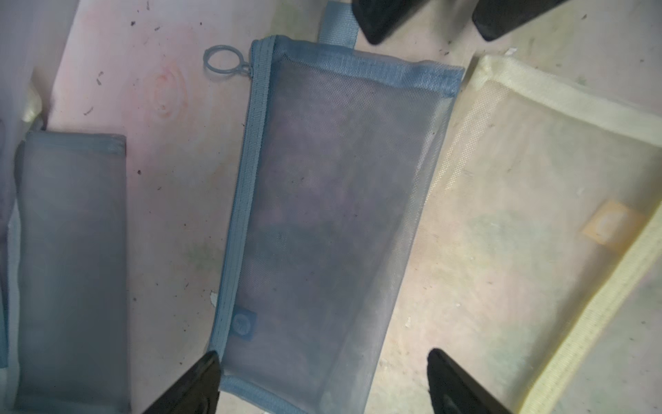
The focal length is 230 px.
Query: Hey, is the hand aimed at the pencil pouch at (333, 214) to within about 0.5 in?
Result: no
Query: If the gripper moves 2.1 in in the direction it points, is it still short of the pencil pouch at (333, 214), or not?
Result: yes
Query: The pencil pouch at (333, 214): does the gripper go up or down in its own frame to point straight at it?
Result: up
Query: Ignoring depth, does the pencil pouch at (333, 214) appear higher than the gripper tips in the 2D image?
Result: yes
